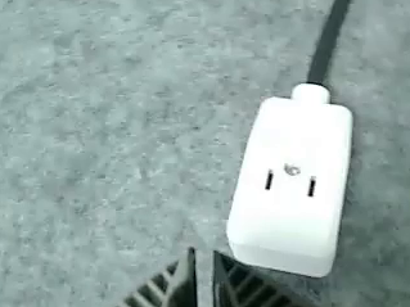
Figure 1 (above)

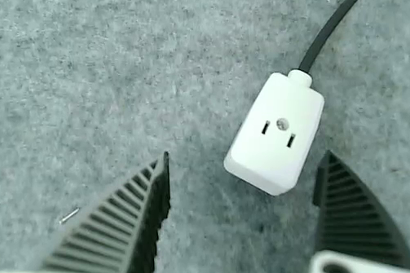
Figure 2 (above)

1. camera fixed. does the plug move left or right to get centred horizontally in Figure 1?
left
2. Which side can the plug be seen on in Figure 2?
right
